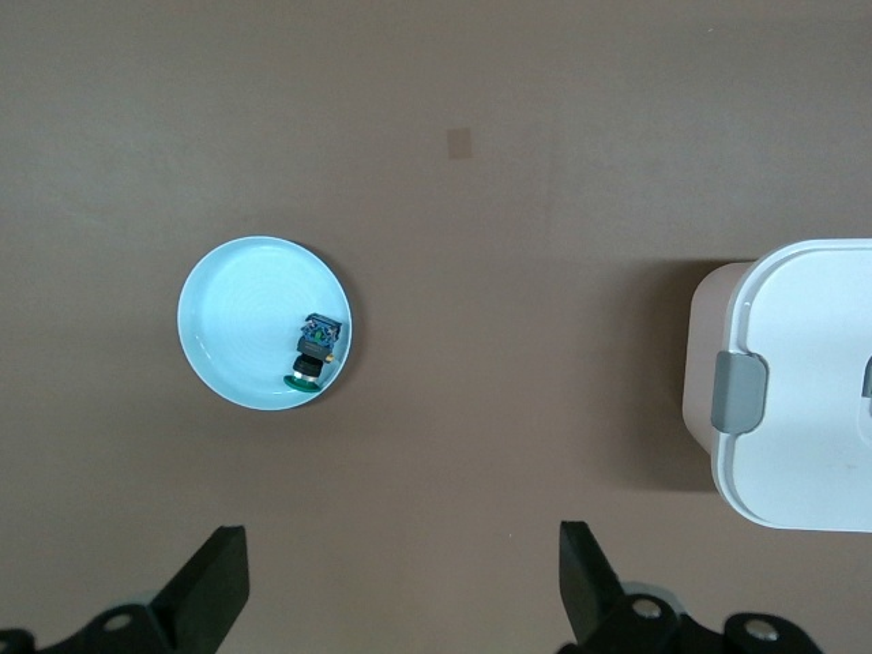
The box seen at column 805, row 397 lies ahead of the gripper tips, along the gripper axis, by 24 cm.
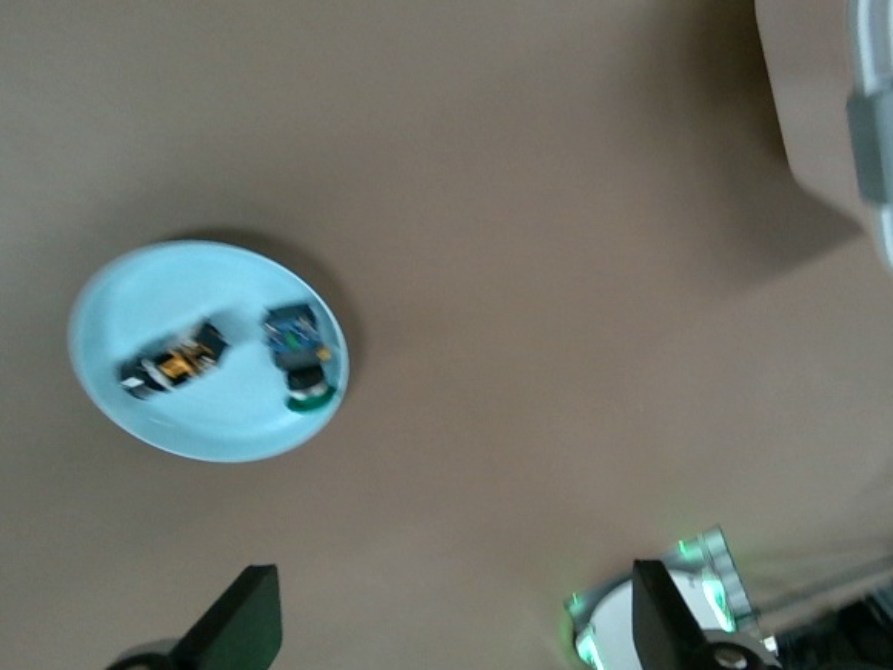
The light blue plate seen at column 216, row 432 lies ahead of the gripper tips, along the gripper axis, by 32 cm.
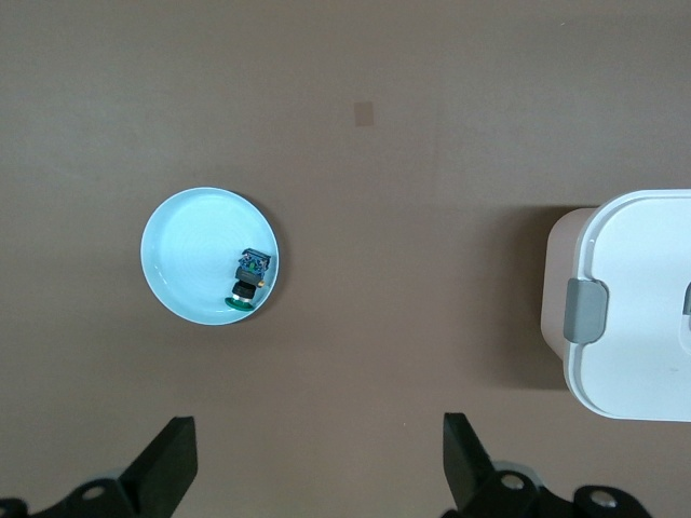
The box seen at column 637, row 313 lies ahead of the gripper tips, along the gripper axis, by 24 cm.
